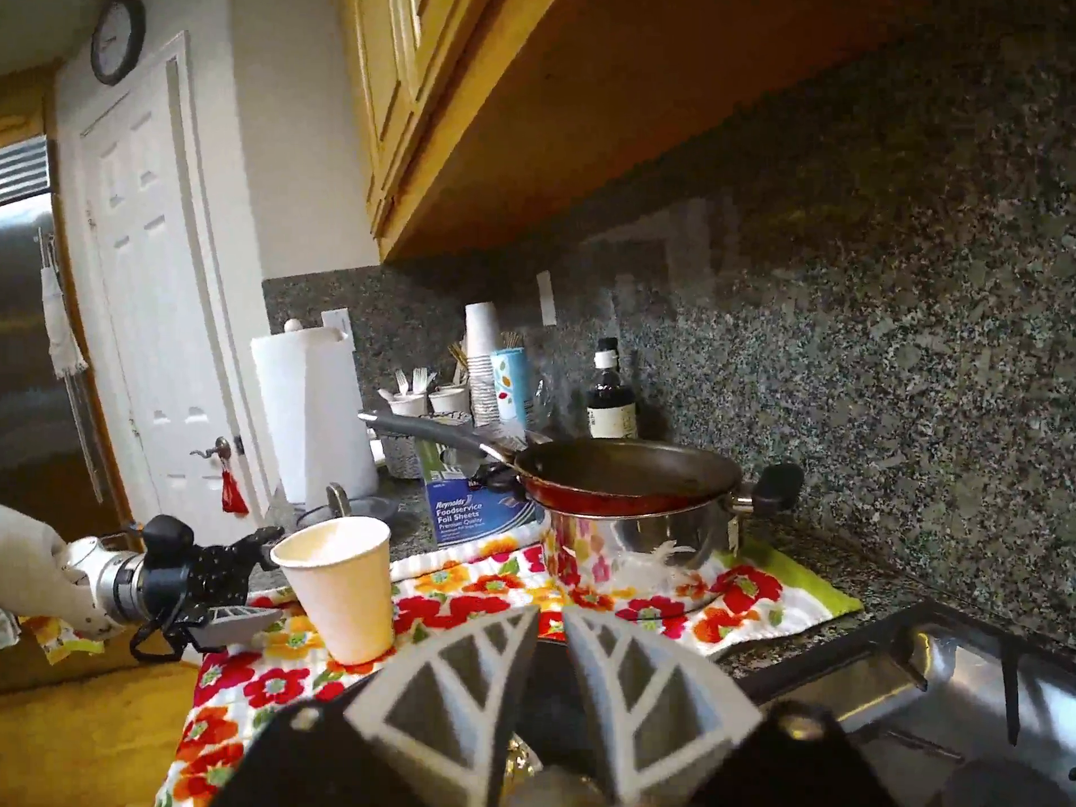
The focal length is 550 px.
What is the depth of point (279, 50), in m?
1.27
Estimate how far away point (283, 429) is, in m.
0.88
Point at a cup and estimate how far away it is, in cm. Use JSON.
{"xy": [336, 563], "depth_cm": 41.4}
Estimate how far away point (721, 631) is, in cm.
43.4
